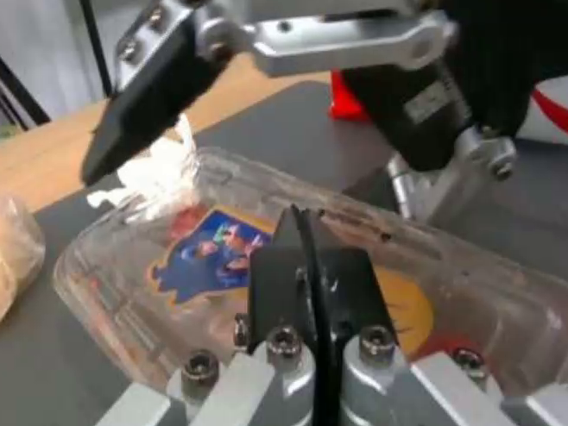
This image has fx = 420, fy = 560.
Question: Please tell me the depth of the surface at (x=88, y=80) as seen from the camera. Answer in m. Tell me briefly.
Answer: Roughly 2.633 m from the viewpoint.

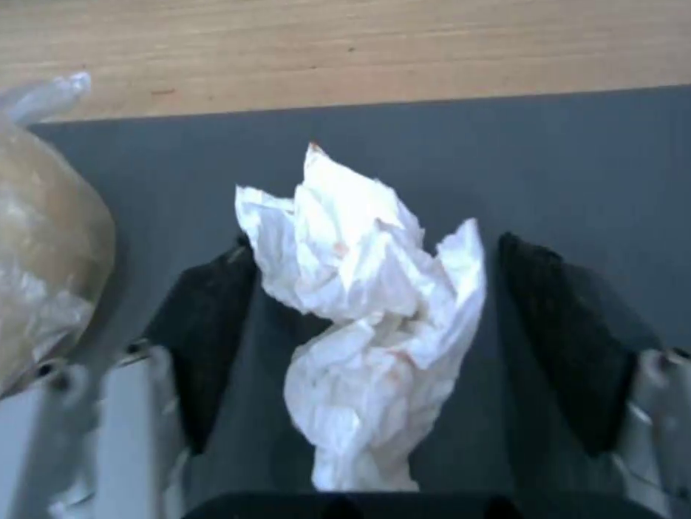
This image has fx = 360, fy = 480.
Question: Please tell me the depth of the surface at (x=136, y=300) as seen from the camera. Answer in m. Tell me briefly.
Answer: Roughly 0.135 m from the viewpoint.

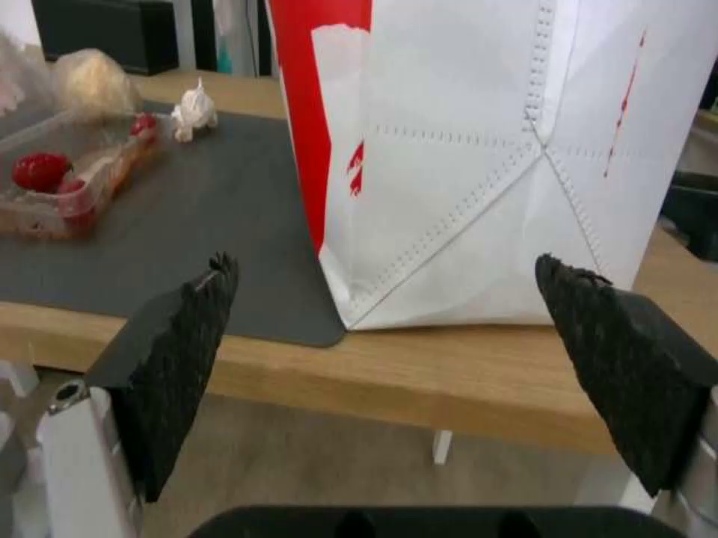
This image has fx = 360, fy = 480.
Question: Please tell me the depth of the surface at (x=460, y=482) as seen from the camera. Answer in m. Tell me briefly.
Answer: Roughly 1.052 m from the viewpoint.

